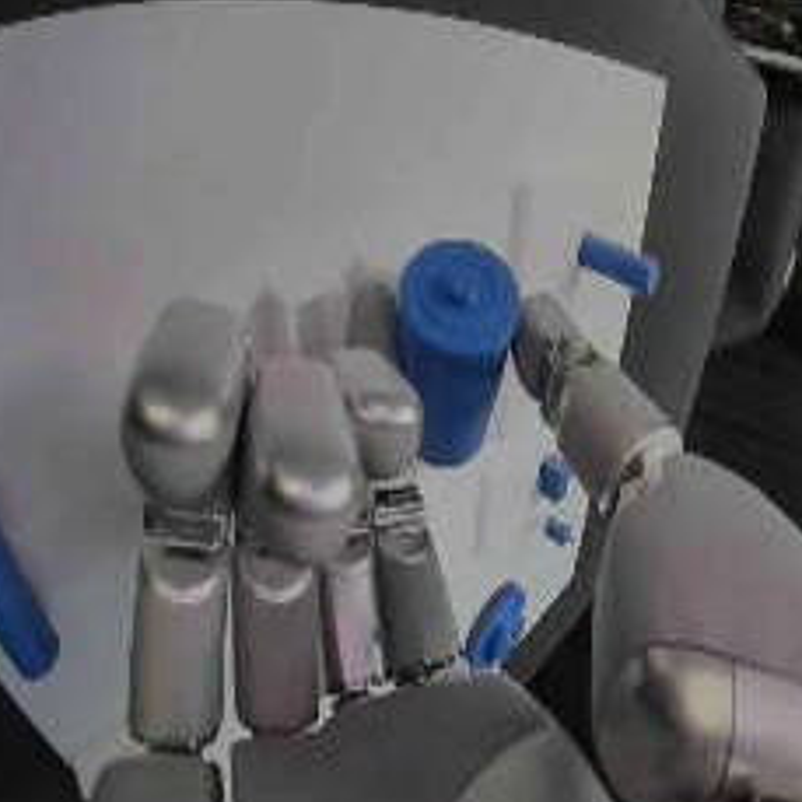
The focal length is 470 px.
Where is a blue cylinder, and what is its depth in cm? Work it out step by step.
Position in the image: (460, 302)
Opposite edges: (401, 353), (506, 353)
Size in the image = 506 − 401 = 105 px
Actual size ≈ 3.3 cm
Depth = focal length × actual size / size in the image = 470 × 3.3 / 105 = 14.8 cm
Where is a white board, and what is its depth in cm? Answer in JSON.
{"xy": [127, 152], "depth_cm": 8.5}
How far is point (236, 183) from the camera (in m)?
0.108
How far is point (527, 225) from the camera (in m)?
0.204
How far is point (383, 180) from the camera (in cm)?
14.2
